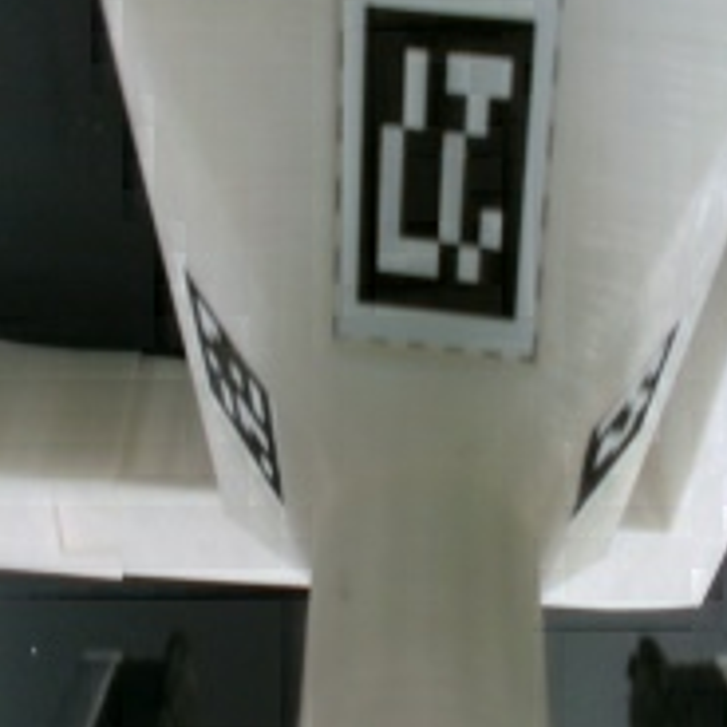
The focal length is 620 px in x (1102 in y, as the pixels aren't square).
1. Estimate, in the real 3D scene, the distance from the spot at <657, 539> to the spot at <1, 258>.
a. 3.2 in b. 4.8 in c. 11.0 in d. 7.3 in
d. 7.3 in
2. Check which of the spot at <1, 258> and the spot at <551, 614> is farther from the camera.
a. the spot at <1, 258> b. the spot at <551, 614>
b. the spot at <551, 614>
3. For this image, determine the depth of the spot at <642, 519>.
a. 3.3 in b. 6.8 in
b. 6.8 in
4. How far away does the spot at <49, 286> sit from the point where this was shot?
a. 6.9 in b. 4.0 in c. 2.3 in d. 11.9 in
a. 6.9 in
